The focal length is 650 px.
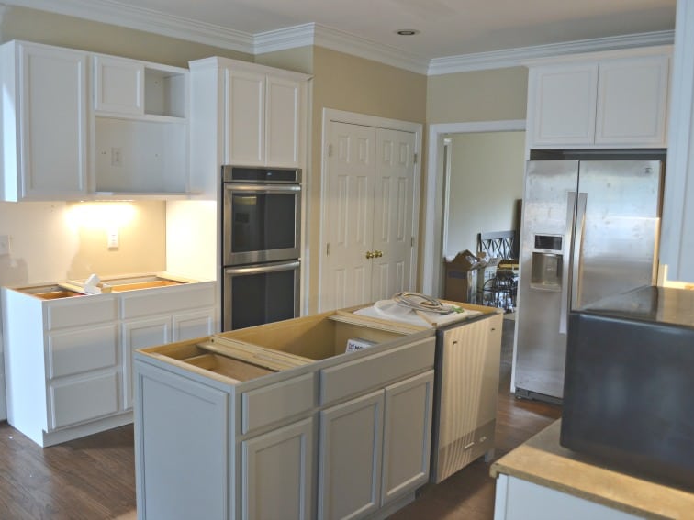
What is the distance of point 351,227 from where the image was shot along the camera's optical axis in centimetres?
521

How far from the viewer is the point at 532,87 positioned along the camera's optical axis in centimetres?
452

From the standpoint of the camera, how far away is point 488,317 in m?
3.43

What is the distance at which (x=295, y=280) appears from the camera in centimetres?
477

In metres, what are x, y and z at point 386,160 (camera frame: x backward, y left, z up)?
(-5.47, -0.33, 0.84)

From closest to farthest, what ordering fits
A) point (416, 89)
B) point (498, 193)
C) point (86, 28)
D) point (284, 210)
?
1. point (86, 28)
2. point (284, 210)
3. point (416, 89)
4. point (498, 193)

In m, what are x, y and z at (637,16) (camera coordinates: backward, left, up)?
(-4.18, -1.86, 1.56)

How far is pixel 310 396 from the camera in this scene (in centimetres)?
242

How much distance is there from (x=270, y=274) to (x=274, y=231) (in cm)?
31

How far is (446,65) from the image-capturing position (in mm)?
5609

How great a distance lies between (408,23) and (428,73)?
1.37 metres

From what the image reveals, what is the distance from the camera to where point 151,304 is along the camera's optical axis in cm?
398

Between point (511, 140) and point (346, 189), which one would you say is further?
point (511, 140)

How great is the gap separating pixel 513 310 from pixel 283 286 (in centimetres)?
416

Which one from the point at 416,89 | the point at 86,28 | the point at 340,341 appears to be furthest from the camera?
the point at 416,89

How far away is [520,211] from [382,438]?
24.3 feet

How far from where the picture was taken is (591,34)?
15.3 ft

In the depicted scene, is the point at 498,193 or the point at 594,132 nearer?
the point at 594,132

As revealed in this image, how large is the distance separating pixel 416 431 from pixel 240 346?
3.16 feet

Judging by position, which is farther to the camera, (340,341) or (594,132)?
(594,132)

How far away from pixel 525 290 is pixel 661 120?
139 centimetres

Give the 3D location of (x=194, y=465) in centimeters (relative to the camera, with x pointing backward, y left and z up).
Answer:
(-229, 54, -73)

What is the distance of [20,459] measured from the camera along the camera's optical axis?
3448 mm
